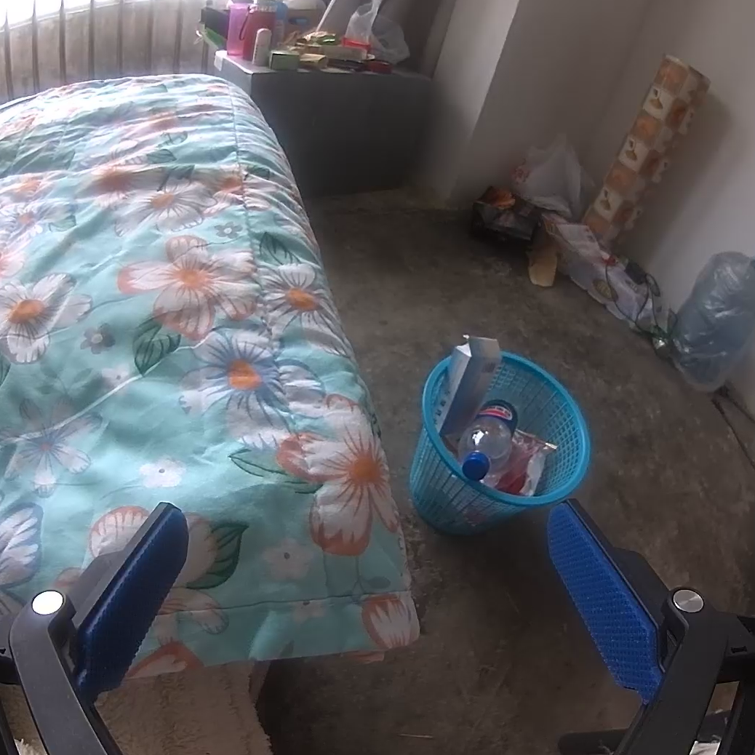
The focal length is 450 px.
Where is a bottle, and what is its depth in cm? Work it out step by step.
Pixel: (485, 446)
Opposite edges: (463, 433), (511, 447)
Size in pixels = √((511 − 463)² + (447 − 433)²) = 50 px
Real size ≈ 6.5 cm
Depth = focal length × real size ÷ size in pixels = 450 × 6.5 ÷ 50 = 58.5 cm
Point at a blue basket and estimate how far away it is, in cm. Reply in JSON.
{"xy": [452, 502], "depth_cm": 58.4}
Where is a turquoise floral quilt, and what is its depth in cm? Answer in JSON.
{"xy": [73, 312], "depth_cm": 19.3}
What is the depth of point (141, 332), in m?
0.196
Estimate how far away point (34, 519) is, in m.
0.135
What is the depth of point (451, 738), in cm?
48.5
